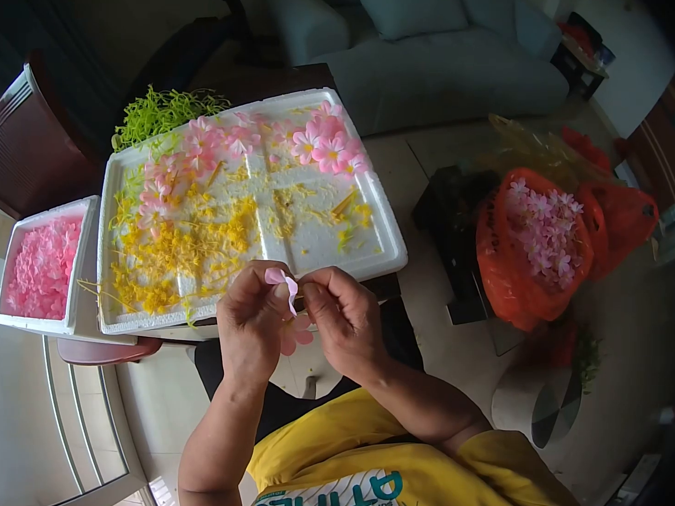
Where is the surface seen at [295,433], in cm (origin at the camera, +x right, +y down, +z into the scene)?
(-5.6, 29.1, 38.5)

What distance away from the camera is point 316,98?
1.320 ft

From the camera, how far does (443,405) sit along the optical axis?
0.905 ft

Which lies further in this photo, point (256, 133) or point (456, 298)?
point (456, 298)

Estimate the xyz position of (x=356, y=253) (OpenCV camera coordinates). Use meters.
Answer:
(0.022, 0.000, 0.332)

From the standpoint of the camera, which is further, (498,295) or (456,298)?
(456,298)

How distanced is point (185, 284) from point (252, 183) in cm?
15.5

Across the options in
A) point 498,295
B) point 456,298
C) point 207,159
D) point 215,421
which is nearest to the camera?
point 215,421

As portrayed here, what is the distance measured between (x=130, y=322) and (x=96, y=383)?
3.258 ft

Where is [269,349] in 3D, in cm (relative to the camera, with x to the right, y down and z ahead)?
(-5.2, 7.7, 21.2)

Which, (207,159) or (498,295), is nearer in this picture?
(207,159)

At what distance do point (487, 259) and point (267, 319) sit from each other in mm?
526

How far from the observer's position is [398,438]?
12.46 inches

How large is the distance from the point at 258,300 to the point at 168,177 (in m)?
0.255

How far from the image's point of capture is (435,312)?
3.573ft

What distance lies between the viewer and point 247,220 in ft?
1.096

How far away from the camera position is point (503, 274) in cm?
52.8

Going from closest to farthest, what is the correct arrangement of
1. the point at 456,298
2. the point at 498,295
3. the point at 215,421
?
the point at 215,421 → the point at 498,295 → the point at 456,298

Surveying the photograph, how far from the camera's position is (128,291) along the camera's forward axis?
0.953ft

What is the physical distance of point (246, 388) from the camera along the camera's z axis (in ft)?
0.705

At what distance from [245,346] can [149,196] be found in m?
0.274

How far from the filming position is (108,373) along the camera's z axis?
2.733 ft

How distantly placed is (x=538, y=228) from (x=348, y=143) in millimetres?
453
